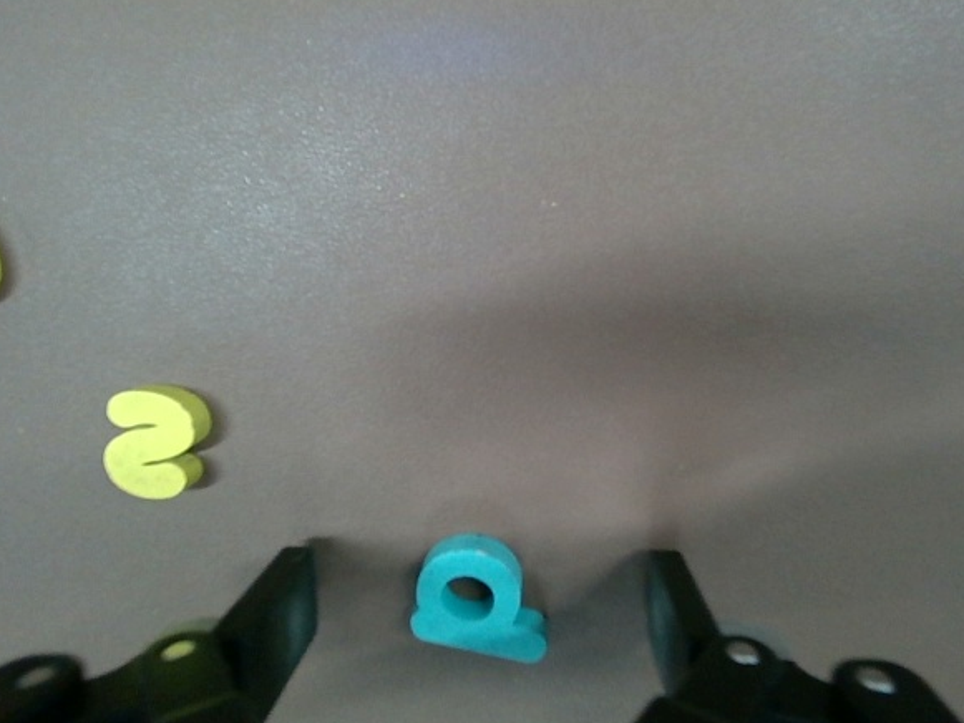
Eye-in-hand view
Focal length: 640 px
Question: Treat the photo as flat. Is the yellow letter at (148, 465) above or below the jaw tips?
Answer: The yellow letter at (148, 465) appears above the jaw tips in the photo.

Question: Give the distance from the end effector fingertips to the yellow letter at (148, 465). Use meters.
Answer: I'd put it at 0.083 meters.

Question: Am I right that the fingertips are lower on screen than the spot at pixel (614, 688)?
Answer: No.

